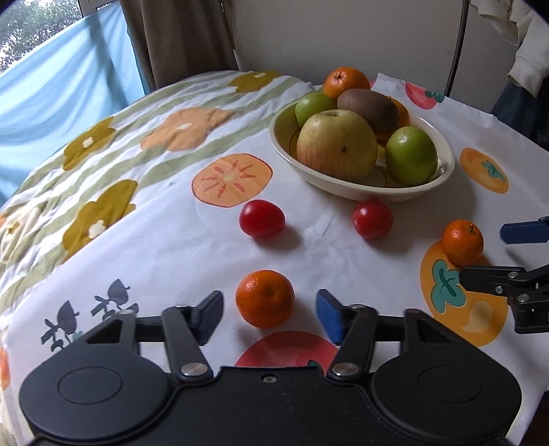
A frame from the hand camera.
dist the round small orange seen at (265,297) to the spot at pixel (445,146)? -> ~0.246 m
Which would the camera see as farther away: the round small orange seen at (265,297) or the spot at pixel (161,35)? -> The spot at pixel (161,35)
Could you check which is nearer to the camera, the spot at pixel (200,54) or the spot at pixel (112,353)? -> The spot at pixel (112,353)
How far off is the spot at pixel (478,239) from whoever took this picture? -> ~0.152 m
